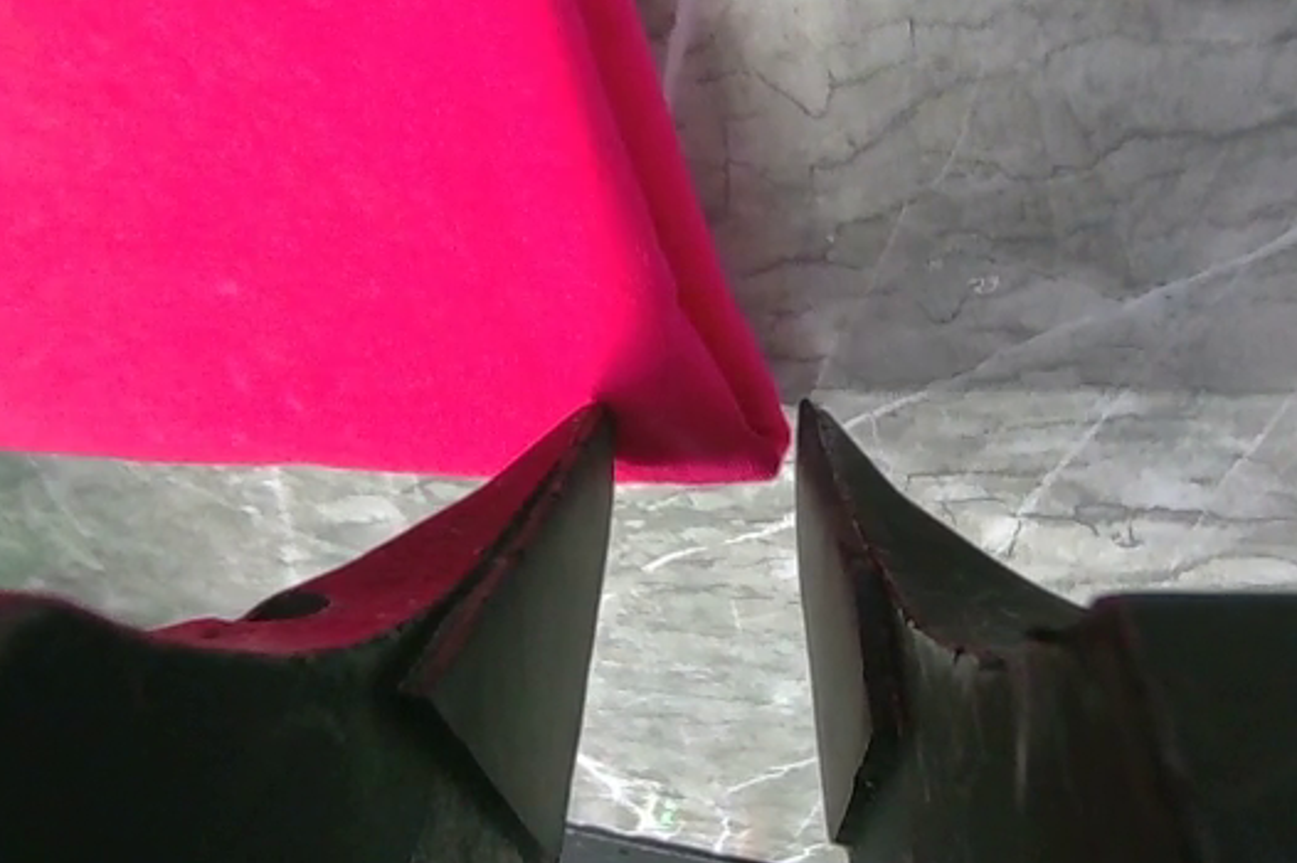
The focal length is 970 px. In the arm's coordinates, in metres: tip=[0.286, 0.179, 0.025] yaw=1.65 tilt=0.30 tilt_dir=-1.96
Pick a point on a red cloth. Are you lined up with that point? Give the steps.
Red cloth: at (306, 166)
Going straight down, the gripper lands at: (701, 425)
Offset right in the image ≈ -0.056 m
Offset up in the image ≈ 0.039 m
Image right, in the arm's axes = (cos(yaw), sin(yaw)) = (cos(1.65), sin(1.65)) = (-0.079, 0.997)
Image up, in the arm's axes = (-sin(yaw), cos(yaw)) = (-0.997, -0.079)
Move = offset right * image right + offset up * image up = -0.056 * (-0.079, 0.997) + 0.039 * (-0.997, -0.079) = (-0.034, -0.059) m
New position = tip + move = (0.286, 0.179) + (-0.034, -0.059) = (0.252, 0.120) m
Length of the move = sqrt((-0.034)^2 + (-0.059)^2) = 0.068 m
Lined up (within 0.02 m)? 0.068 >= 0.02, so no
